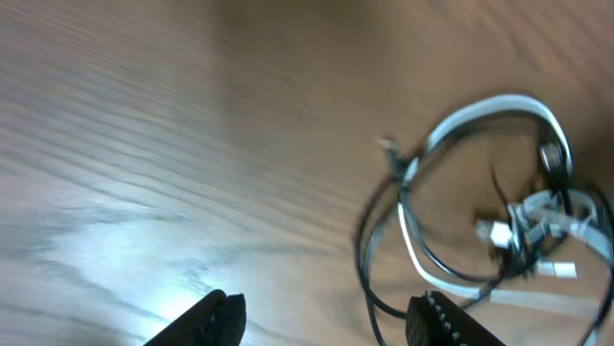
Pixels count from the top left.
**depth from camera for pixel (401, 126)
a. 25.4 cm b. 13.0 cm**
a

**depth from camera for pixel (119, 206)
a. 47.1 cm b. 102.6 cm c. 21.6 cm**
c

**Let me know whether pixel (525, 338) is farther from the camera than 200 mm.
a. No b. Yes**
b

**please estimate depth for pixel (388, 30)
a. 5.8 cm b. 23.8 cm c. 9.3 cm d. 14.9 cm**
b

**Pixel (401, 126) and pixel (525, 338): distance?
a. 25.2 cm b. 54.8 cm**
a

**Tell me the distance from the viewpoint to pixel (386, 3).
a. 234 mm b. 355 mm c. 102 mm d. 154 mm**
a

